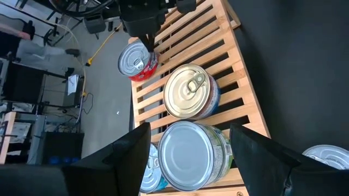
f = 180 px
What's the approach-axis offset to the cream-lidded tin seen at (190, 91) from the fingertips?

15.5cm

